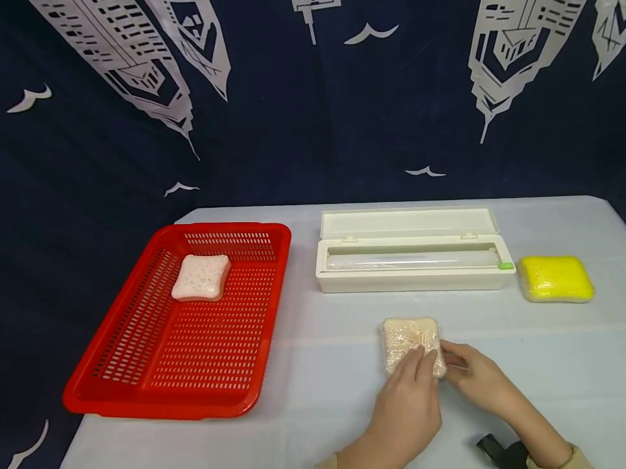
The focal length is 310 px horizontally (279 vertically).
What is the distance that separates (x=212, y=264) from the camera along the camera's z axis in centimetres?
63.3

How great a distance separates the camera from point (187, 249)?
2.166 ft

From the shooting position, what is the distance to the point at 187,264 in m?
0.64

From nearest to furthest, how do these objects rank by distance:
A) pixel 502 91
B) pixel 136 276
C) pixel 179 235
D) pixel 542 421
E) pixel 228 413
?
pixel 542 421 < pixel 228 413 < pixel 502 91 < pixel 136 276 < pixel 179 235

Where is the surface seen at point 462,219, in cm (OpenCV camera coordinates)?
(29.0, -3.3, 57.5)

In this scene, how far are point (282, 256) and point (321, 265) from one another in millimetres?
72

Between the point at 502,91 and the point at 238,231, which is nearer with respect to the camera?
the point at 502,91

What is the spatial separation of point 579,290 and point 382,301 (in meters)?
0.34

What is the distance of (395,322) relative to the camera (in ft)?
1.63

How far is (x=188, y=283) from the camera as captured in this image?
2.005 feet

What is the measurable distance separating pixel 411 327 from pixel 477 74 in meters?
0.47

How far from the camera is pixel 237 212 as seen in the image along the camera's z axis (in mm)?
848

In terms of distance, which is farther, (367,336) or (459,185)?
(459,185)

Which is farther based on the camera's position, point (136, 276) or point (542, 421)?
point (136, 276)

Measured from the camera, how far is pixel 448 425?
0.43 metres

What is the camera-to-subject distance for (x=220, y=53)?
0.46 meters

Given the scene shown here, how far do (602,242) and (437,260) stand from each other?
1.176ft

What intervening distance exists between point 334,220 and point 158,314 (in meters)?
0.37

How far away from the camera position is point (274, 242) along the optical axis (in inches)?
23.79

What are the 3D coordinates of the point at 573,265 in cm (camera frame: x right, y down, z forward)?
(45.1, 6.0, 49.4)

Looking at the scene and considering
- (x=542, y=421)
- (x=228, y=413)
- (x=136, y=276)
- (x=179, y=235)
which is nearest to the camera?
(x=542, y=421)

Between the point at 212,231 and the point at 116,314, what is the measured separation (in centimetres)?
21.7

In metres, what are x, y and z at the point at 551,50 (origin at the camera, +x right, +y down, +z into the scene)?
(0.343, -0.295, 0.415)
